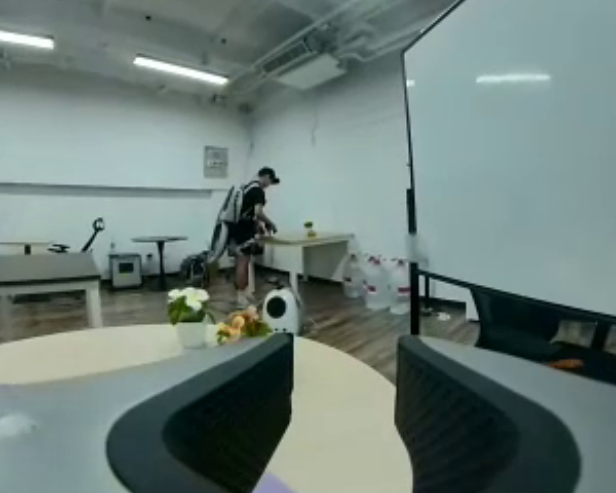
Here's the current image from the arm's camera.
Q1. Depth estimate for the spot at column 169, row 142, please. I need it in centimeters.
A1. 465.4 centimeters

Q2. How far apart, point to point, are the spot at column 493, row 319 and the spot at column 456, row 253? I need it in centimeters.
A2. 37.2 centimeters

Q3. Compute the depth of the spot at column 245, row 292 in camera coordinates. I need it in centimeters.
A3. 354.4 centimeters

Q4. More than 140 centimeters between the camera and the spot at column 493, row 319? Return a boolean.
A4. False

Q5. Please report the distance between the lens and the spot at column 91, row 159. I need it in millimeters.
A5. 3952 millimeters

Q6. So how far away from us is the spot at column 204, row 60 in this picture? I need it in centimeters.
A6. 363.1 centimeters

